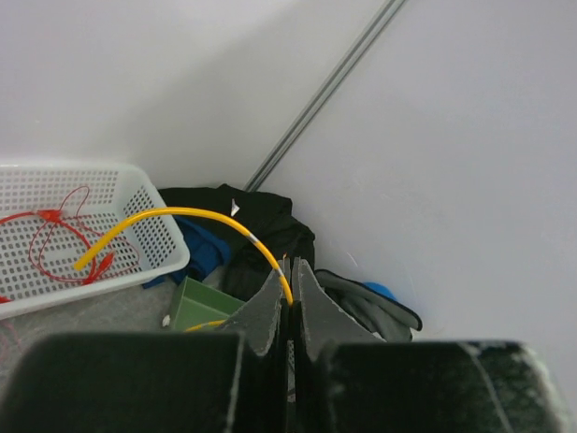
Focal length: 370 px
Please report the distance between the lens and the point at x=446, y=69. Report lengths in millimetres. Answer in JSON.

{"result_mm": 754}

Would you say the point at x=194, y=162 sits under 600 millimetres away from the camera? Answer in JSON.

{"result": false}

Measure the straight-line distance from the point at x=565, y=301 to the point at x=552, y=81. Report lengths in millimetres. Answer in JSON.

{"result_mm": 403}

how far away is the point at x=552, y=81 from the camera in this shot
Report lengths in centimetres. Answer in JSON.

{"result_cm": 64.4}

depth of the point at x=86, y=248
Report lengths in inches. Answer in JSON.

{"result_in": 27.3}

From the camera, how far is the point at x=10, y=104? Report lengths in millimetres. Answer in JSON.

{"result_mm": 538}

